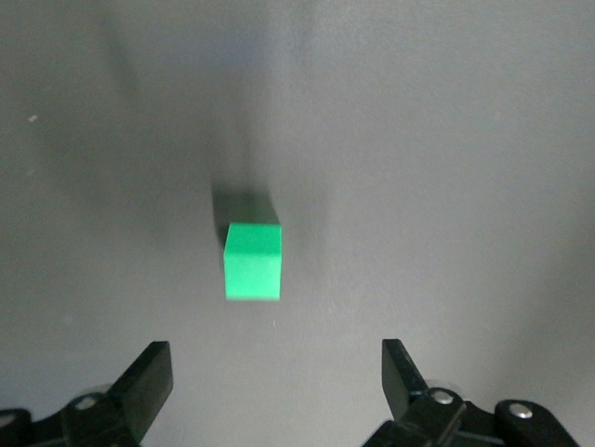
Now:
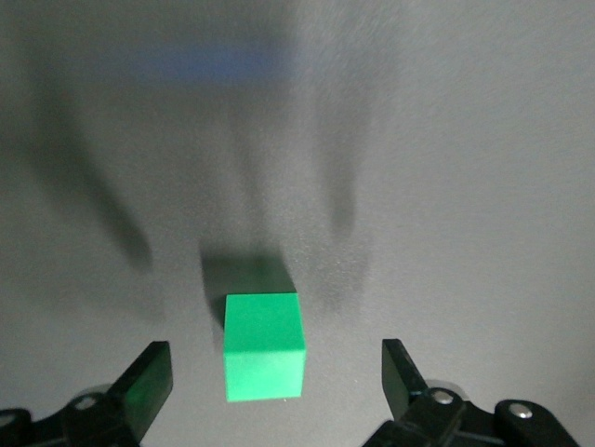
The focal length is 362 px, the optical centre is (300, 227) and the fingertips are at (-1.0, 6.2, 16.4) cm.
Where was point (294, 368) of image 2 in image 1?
[274, 270]
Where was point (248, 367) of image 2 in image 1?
[242, 267]
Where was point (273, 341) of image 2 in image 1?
[260, 249]
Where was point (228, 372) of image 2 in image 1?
[227, 271]
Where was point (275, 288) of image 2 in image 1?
[264, 220]
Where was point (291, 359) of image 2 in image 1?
[272, 263]
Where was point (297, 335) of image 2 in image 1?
[277, 247]
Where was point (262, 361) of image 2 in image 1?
[252, 263]
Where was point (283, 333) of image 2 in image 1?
[268, 246]
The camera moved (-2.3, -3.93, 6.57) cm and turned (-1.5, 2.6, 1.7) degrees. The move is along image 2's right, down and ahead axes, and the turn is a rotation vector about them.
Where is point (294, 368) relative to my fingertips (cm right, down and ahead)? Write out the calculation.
In image 1: (274, 270)
Lens distortion: small
Without the rotation = (274, 270) rotated by (1.5, -2.6, -1.7) degrees = (259, 262)
Parallax in y = 262 - 368 = -106 px
Pixels from centre = 262 - 227 = 35 px
Depth = (focal length * move down - pixels from centre * move ahead) / parallax = (362 * (-3.93) - 35 * 6.57) / (-106) = (-1422.66 - 229.95) / (-106) = -1652.61 / (-106) = 15.6 cm
Right of the camera = (x - centre x) * depth / focal length = (294 - 300) * 15.6 / 362 = -0.3 cm
Down from the camera = (y - centre y) * depth / focal length = (368 - 227) * 15.6 / 362 = 6.1 cm
Offset = (right, down, depth) - fingertips = (-0.3, 6.1, 15.6) - (-1.0, 6.2, 16.4) = (0.7, -0.1, -0.8) cm
Is that point where the fingertips would close? yes
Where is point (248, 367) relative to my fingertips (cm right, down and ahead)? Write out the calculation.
In image 1: (242, 267)
Lens distortion: small
Without the rotation = (242, 267) rotated by (1.5, -2.6, -1.7) degrees = (226, 260)
Parallax in y = 260 - 367 = -107 px
Pixels from centre = 260 - 227 = 33 px
Depth = (focal length * move down - pixels from centre * move ahead) / parallax = (362 * (-3.93) - 33 * 6.57) / (-107) = (-1422.66 - 216.81) / (-107) = -1639.47 / (-107) = 15.3 cm
Right of the camera = (x - centre x) * depth / focal length = (248 - 300) * 15.3 / 362 = -2.2 cm
Down from the camera = (y - centre y) * depth / focal length = (367 - 227) * 15.3 / 362 = 5.9 cm
Offset = (right, down, depth) - fingertips = (-2.2, 5.9, 15.3) - (-1.0, 6.2, 16.4) = (-1.2, -0.3, -1.1) cm
Is that point where the fingertips would close? yes
